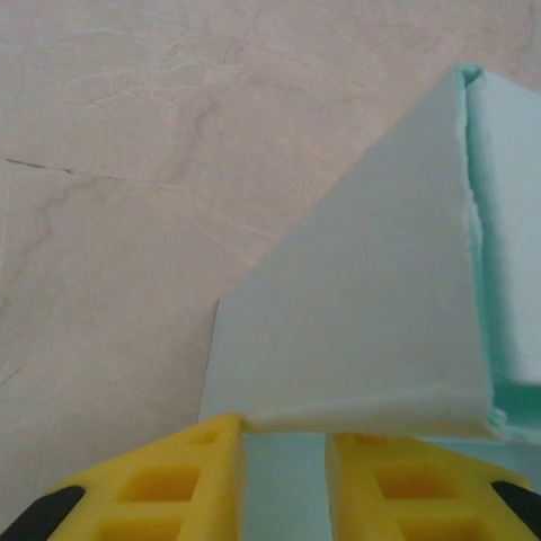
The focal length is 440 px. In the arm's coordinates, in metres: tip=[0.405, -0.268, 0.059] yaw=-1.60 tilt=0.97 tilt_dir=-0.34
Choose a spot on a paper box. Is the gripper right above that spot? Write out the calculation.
Paper box: at (379, 327)
Where the gripper would land: (285, 439)
Gap right in the image ~ -0.004 m
Gap up in the image ~ 0.011 m
Image right, in the arm's axes = (cos(yaw), sin(yaw)) = (cos(-1.60), sin(-1.60)) = (-0.029, -1.000)
Image up, in the arm's axes = (-sin(yaw), cos(yaw)) = (1.000, -0.029)
Move = gap right * image right + gap up * image up = -0.004 * (-0.029, -1.000) + 0.011 * (1.000, -0.029) = (0.011, 0.004) m
Goal = tip + move = (0.405, -0.268) + (0.011, 0.004) = (0.416, -0.264) m
Length of the move = sqrt(0.011**2 + 0.004**2) = 0.012 m
Lined up (within 0.02 m)? 0.012 < 0.02, so yes
